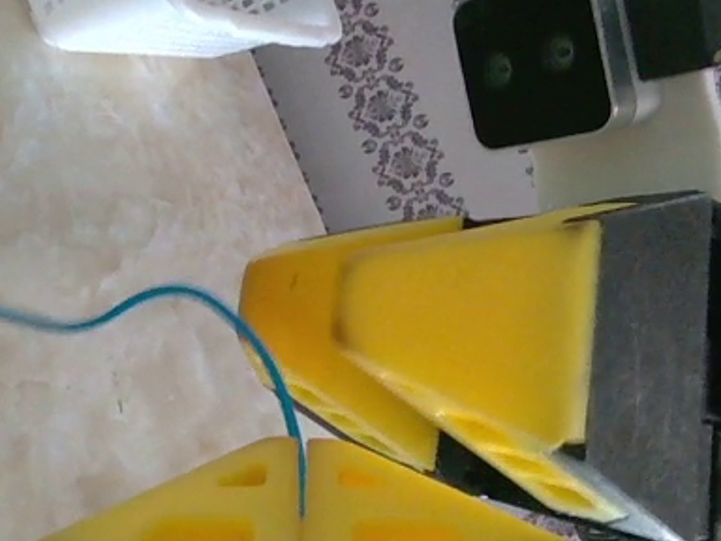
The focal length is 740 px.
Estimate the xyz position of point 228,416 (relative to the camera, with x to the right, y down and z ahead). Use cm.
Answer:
(-7.8, 8.5, 43.6)

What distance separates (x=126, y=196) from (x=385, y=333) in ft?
1.124

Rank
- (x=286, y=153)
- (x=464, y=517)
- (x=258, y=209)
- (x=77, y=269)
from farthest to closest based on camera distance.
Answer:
(x=286, y=153)
(x=258, y=209)
(x=77, y=269)
(x=464, y=517)

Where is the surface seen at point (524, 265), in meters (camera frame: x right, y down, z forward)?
(0.024, -0.001, 0.111)

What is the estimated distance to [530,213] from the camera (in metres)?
0.677

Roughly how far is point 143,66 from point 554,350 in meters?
0.443

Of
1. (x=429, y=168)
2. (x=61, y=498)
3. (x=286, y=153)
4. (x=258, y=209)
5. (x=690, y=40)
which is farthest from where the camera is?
(x=429, y=168)

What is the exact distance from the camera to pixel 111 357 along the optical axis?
1.198ft

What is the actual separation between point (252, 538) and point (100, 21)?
365 millimetres

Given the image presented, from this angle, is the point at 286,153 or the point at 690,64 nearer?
the point at 690,64

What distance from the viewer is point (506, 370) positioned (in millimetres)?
109

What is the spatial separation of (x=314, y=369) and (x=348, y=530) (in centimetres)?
7.1

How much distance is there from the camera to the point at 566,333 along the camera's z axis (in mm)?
108

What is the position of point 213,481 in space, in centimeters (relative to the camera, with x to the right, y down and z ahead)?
(-1.6, 2.3, 8.1)

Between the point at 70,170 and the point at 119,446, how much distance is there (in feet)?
0.485

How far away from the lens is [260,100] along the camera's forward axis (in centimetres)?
63.7

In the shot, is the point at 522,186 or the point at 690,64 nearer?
the point at 690,64

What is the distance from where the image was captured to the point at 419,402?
0.382 feet

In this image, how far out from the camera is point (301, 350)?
141 millimetres

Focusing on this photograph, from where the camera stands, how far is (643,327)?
4.66 inches

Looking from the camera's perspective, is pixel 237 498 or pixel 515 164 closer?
pixel 237 498

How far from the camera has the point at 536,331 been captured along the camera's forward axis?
109 mm

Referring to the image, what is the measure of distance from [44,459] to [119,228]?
14.2 centimetres
